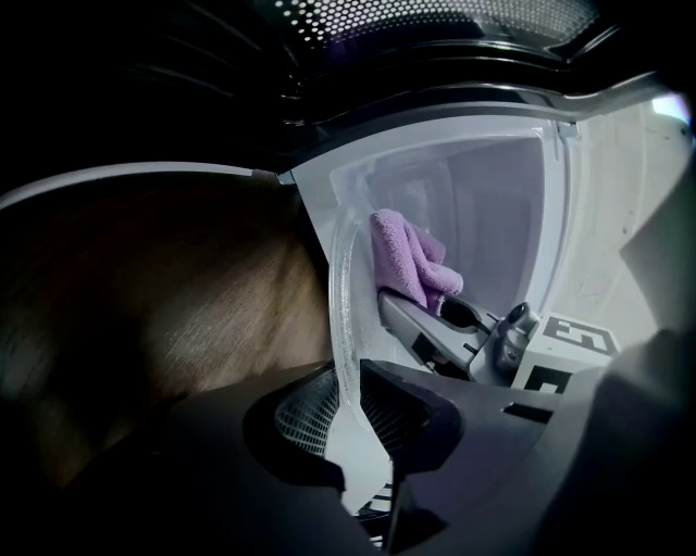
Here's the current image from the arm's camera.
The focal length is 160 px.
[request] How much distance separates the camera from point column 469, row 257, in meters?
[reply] 0.317 meters.
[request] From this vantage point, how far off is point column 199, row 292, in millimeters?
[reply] 66 millimeters.
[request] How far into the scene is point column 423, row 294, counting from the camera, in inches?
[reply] 5.4 inches.
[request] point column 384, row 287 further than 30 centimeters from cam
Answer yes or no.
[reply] No.
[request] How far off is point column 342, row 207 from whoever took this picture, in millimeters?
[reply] 132 millimeters.
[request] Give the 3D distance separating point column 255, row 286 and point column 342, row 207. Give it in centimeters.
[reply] 9.2 centimeters.
